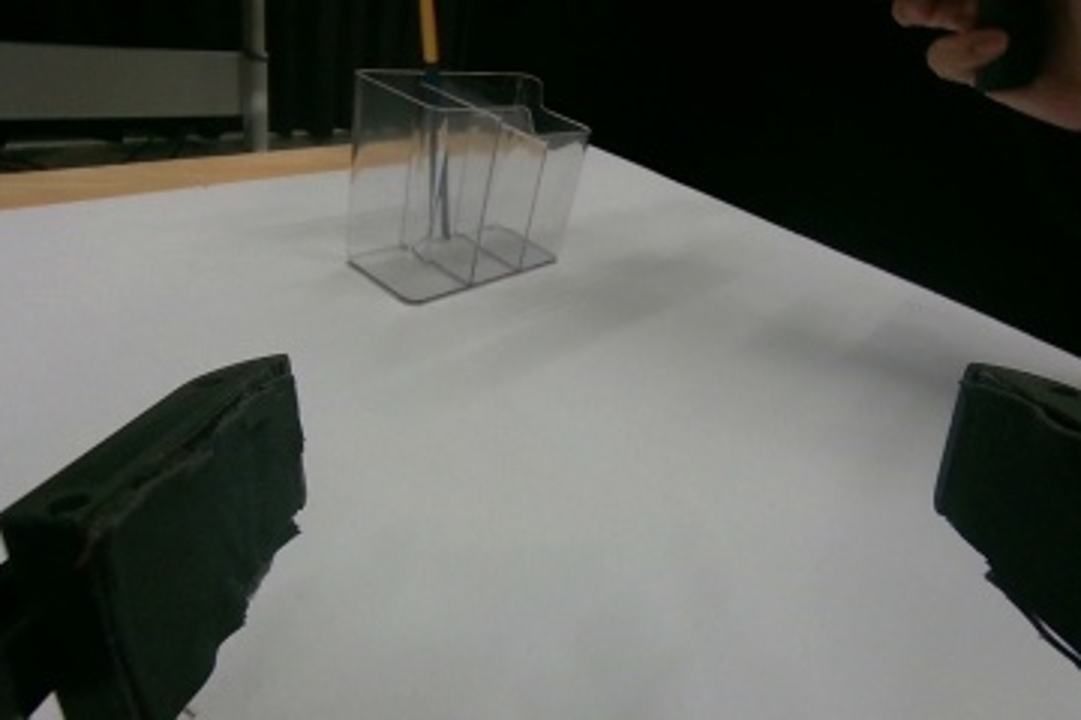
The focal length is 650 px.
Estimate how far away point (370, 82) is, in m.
0.306
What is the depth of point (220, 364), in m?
0.268
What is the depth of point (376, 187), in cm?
32.4
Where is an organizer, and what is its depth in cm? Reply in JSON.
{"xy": [457, 181], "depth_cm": 31.8}
